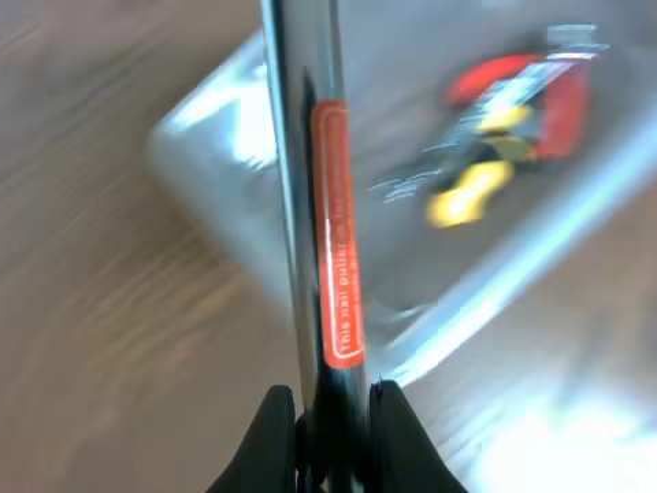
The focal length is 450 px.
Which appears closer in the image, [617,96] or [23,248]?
[617,96]

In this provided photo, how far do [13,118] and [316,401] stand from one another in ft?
1.347

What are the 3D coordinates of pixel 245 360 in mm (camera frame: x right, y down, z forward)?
(-57, 80, 315)

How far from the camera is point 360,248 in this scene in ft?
1.033

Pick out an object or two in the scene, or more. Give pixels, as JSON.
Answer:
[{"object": "shiny metal bar", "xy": [297, 137]}, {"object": "red label", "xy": [338, 233]}]

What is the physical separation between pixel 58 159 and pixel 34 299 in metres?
0.110

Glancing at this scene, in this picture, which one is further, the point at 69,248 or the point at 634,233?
the point at 69,248

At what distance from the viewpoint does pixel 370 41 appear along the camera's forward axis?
33.8cm

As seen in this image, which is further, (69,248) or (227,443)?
(69,248)

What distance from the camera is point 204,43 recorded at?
0.359 m

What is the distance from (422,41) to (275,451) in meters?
0.335

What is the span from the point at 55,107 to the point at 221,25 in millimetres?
149

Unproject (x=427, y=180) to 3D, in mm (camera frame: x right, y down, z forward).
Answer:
(71, -47, 315)

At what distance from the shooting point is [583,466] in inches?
10.72

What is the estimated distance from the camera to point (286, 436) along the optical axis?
67 mm

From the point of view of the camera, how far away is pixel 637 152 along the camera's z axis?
0.976 ft

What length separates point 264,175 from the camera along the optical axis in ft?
1.096

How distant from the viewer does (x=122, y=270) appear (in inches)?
13.32
